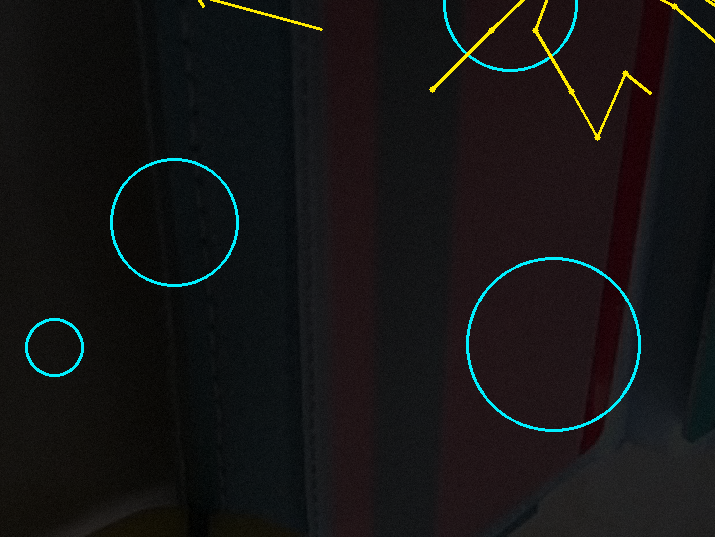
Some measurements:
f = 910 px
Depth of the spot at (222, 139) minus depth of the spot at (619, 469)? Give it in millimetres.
-93 millimetres
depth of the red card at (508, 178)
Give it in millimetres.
99 millimetres
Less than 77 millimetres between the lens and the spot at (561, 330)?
no
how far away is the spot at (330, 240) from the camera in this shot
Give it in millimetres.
85 millimetres
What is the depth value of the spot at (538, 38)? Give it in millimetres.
93 millimetres
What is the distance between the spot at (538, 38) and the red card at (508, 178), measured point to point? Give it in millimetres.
15 millimetres
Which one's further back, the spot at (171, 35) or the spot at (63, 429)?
the spot at (63, 429)
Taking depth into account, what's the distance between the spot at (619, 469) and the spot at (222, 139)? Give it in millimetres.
117 millimetres
